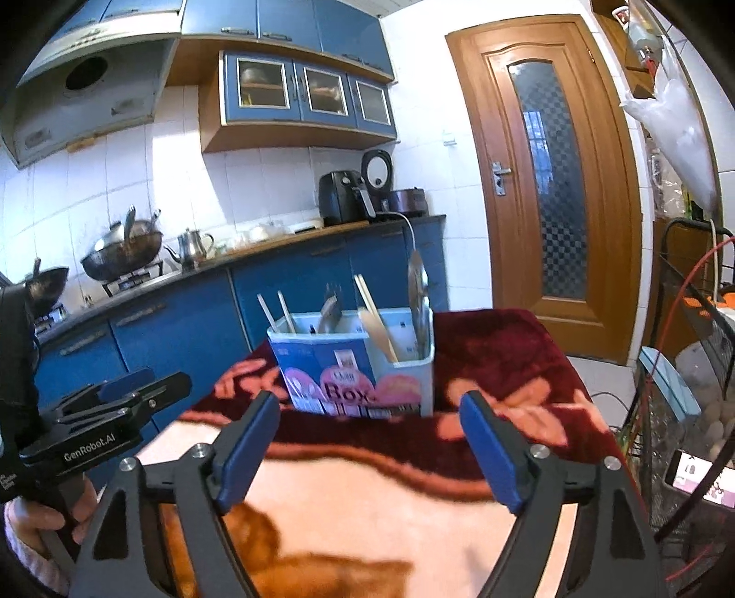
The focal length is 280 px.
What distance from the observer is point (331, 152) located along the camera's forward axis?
149.5 centimetres

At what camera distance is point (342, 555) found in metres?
0.158

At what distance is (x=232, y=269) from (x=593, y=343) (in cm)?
165.5

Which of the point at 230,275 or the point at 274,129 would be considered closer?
the point at 230,275

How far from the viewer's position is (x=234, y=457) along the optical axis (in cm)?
6.9

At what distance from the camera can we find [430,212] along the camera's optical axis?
5.179 feet

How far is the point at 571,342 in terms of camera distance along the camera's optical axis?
1.224 m

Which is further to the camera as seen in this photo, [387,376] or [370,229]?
[370,229]

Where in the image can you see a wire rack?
(689, 391)

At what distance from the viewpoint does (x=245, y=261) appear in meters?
0.757

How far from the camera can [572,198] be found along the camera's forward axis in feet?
3.294

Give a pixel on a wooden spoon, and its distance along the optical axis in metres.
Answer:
(379, 336), 0.271 metres

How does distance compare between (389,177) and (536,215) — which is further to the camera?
(389,177)

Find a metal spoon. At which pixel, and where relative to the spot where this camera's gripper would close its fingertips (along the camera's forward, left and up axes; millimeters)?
(419,299), offset (179, -56, 58)

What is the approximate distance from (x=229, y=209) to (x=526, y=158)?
1462 mm

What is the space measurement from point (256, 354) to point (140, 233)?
54.7 cm

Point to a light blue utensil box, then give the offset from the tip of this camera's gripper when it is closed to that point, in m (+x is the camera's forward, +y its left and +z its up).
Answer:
(354,368), offset (0.161, 0.016, -0.015)

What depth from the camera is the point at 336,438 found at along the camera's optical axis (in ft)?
0.961

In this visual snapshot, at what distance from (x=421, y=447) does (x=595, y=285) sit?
138.8 centimetres

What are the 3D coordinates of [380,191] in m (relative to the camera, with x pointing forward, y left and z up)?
(1.582, -0.071, 0.772)

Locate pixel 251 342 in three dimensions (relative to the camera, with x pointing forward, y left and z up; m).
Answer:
(0.807, 0.356, -0.070)
